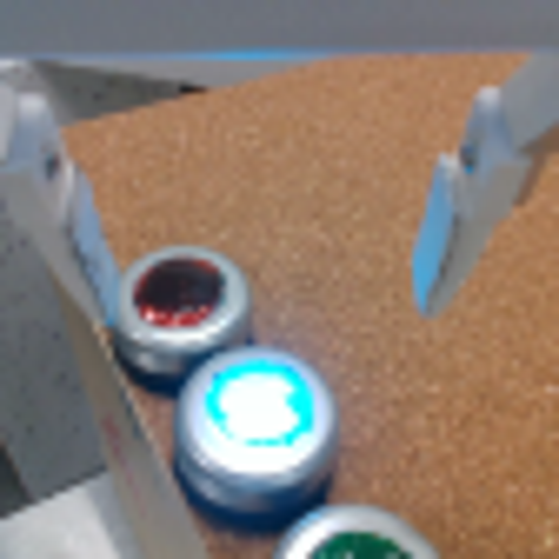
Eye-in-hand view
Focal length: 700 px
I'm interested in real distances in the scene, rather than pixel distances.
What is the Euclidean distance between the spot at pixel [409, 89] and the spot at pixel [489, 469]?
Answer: 12.5 inches
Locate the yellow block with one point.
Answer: yellow block not visible
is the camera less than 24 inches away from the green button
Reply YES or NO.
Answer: YES
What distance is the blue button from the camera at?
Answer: 11.0 inches
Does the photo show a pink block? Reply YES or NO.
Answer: NO
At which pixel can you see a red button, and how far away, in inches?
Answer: [183, 309], 12.7 inches
